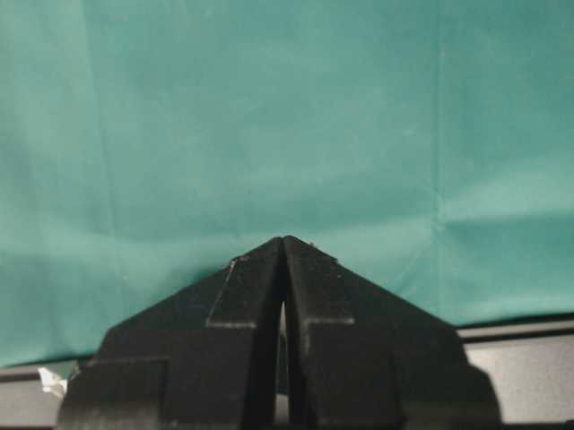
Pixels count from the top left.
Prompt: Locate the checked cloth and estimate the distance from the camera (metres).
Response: No checked cloth in view, so I can't say.

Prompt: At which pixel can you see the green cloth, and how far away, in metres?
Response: (269,116), 0.32 m

